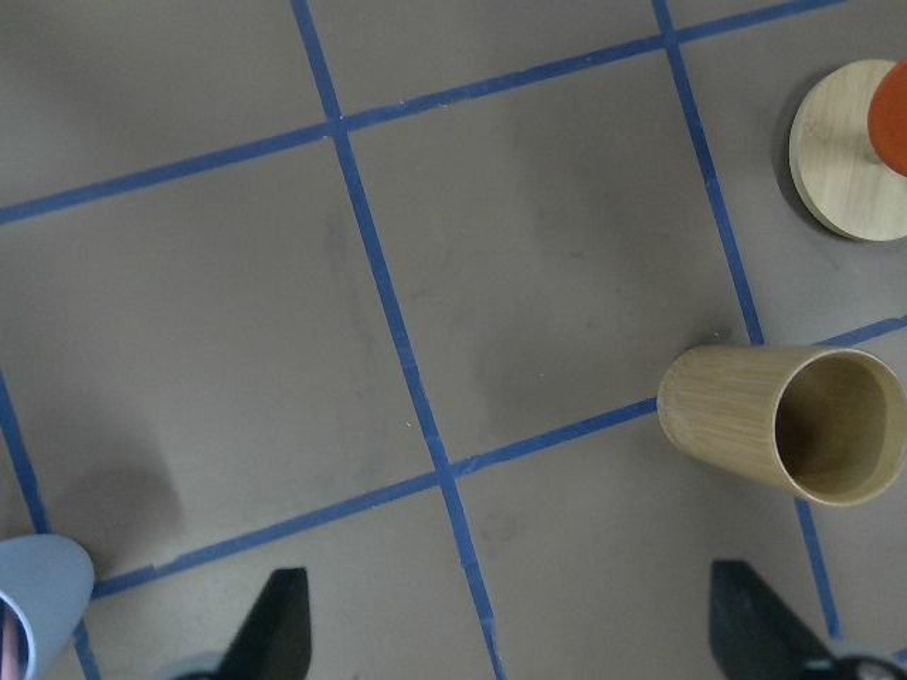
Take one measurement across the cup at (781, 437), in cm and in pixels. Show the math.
True size ≈ 7.6 cm
Edges: (781, 487), (783, 347)
Size in pixels = sqrt((783 - 781)^2 + (487 - 347)^2) = 140 px
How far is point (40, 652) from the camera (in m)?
0.319
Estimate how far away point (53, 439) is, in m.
0.402
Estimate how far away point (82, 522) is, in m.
0.405
